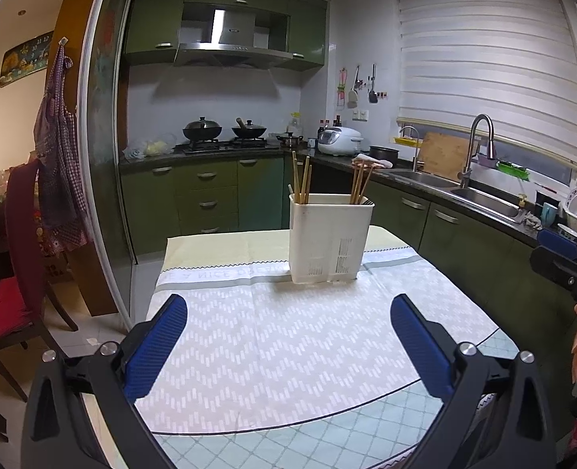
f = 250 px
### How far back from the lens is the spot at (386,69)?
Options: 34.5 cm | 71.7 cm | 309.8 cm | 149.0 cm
149.0 cm

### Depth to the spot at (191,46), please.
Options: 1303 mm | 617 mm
1303 mm

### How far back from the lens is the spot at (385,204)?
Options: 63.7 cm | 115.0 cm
115.0 cm

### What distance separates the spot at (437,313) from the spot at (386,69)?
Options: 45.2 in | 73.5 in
73.5 in

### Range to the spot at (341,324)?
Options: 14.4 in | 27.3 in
14.4 in

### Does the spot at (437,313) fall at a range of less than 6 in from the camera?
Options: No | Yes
No

